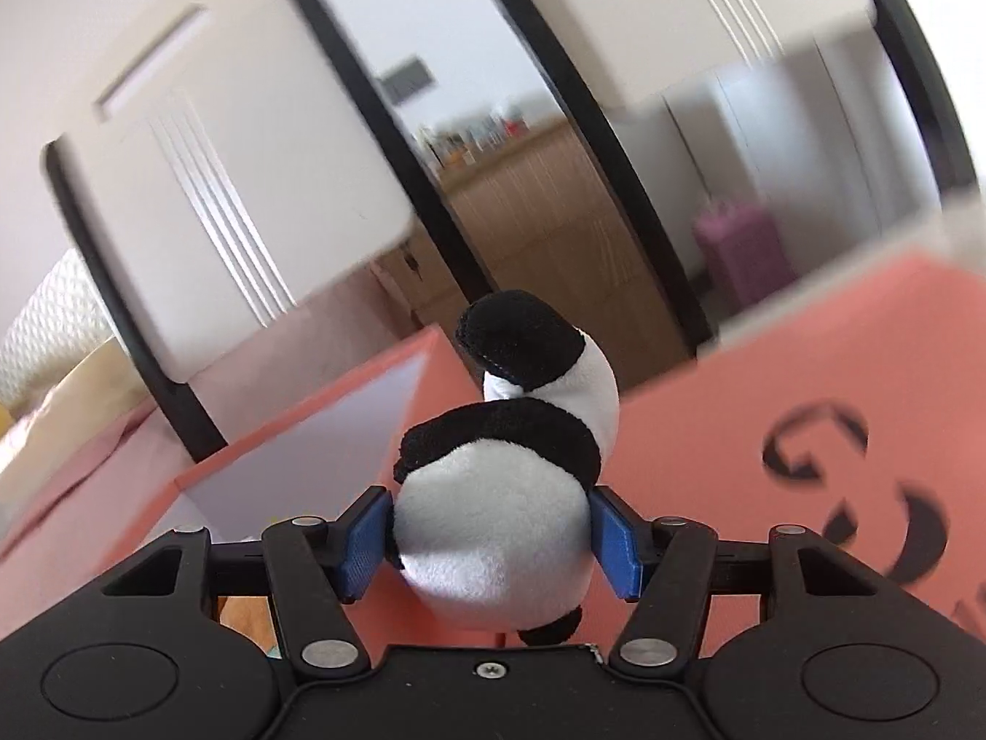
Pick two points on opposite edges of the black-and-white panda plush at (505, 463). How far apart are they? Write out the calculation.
Physical size ≈ 5.1 cm
Edges: (400, 445), (597, 480)
Apparent size = sqrt((597 - 400)^2 + (480 - 445)^2) = 200 px
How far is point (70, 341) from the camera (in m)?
1.205
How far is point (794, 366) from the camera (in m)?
0.244
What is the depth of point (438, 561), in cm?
11.6
